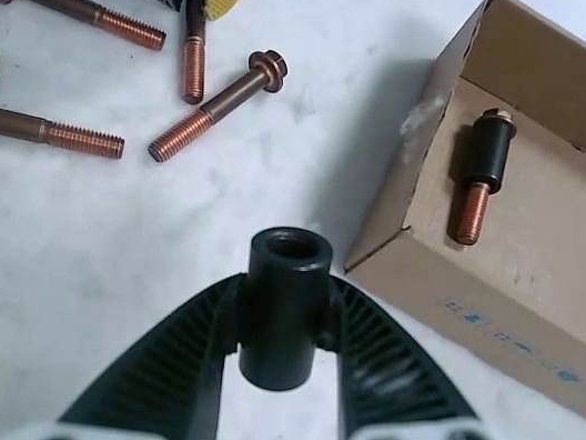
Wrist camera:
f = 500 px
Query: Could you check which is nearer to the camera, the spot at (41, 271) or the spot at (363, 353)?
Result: spot at (363, 353)
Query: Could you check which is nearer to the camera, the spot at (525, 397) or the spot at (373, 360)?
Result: spot at (373, 360)
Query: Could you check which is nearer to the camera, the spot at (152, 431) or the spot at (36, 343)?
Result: spot at (152, 431)
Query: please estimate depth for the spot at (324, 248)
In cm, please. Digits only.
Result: 12.3
